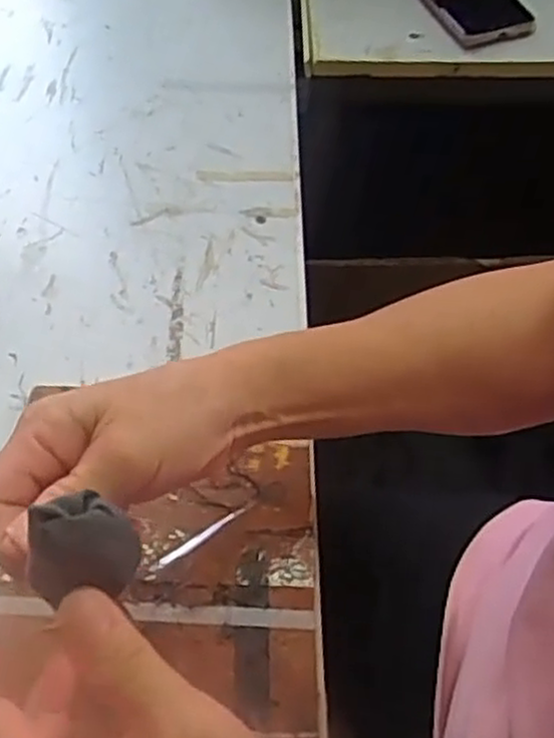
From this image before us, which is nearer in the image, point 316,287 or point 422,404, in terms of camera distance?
point 422,404

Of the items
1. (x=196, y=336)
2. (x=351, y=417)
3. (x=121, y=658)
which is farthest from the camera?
(x=196, y=336)

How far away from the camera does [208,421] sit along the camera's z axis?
0.298m

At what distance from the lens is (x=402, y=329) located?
14.13 inches

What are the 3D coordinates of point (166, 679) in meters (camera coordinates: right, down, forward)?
(-0.032, 0.089, 0.223)

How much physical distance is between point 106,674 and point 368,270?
70.8 cm

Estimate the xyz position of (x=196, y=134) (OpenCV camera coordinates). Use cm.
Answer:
(-6.8, -19.6, 61.1)

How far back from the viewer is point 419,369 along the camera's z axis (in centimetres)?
35.3

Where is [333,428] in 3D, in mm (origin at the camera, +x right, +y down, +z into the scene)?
(25, 27, 355)

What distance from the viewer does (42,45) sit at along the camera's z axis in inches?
25.93

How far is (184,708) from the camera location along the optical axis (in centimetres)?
21.8

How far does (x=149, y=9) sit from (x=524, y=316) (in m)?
0.521

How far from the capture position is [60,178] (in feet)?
1.904

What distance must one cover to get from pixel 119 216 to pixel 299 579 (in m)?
0.299

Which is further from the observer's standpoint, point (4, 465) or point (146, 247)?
point (146, 247)

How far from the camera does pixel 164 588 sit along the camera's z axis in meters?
0.423

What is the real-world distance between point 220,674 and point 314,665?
0.164 feet

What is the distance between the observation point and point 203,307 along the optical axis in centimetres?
52.8

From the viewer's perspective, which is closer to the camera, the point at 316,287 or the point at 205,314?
the point at 205,314

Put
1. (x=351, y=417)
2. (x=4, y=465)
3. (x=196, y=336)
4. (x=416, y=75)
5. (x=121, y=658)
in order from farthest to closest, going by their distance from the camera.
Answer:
(x=416, y=75) > (x=196, y=336) > (x=351, y=417) > (x=4, y=465) > (x=121, y=658)

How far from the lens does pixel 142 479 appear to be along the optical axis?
28.8cm

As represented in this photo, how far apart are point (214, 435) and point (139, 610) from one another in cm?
16.0

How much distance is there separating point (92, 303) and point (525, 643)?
0.338m
